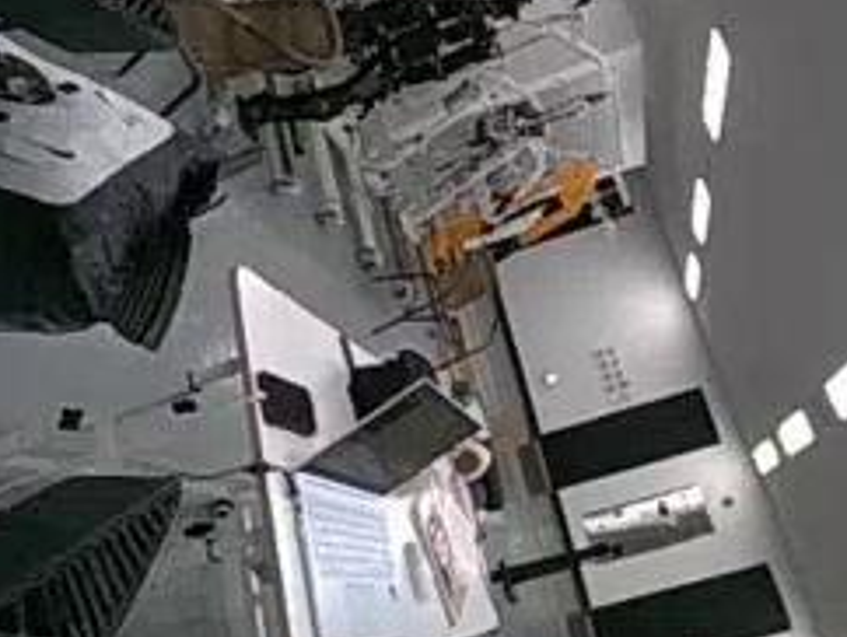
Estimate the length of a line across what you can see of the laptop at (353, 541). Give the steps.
Physical span ≈ 34.8 cm
Edge pixels: (319, 634), (412, 385)
Apparent span = sqrt((412 - 319)^2 + (634 - 385)^2) = 266 px
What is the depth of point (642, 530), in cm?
871.1
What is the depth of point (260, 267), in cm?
310.3
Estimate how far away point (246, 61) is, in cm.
210.3
